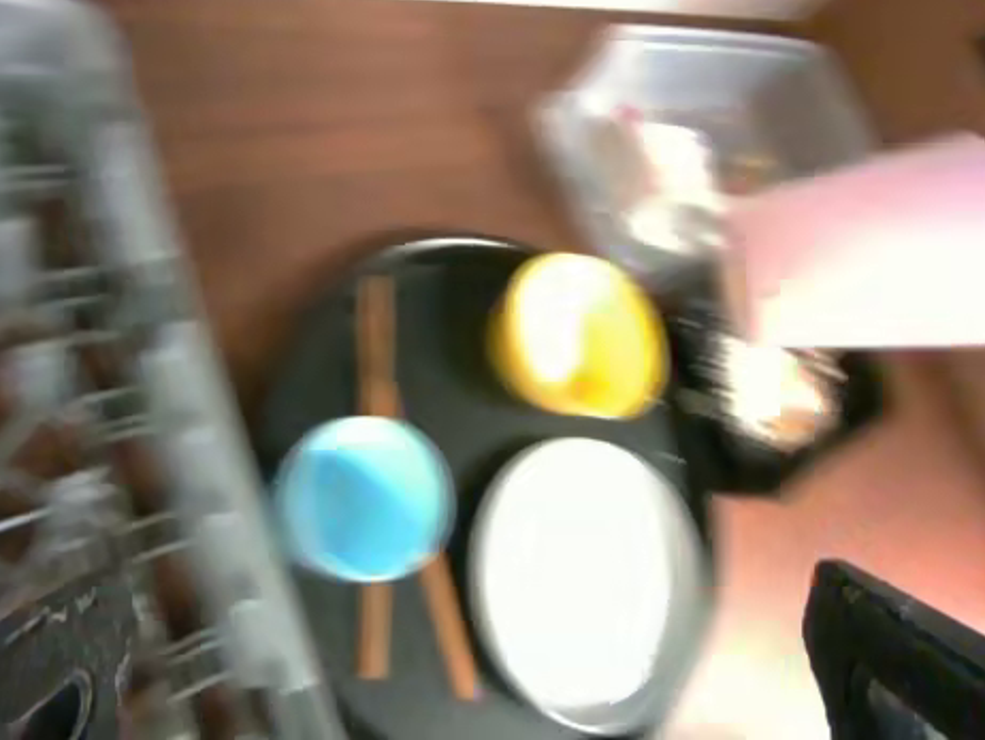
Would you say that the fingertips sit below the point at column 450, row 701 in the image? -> no
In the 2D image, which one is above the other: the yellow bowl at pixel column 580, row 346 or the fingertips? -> the yellow bowl at pixel column 580, row 346
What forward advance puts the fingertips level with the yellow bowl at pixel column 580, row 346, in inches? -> 16.3 inches
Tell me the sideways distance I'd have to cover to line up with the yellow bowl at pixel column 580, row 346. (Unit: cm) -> right 8.1 centimeters
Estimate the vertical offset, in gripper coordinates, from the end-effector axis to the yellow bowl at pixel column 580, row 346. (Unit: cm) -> down 15.6 centimeters
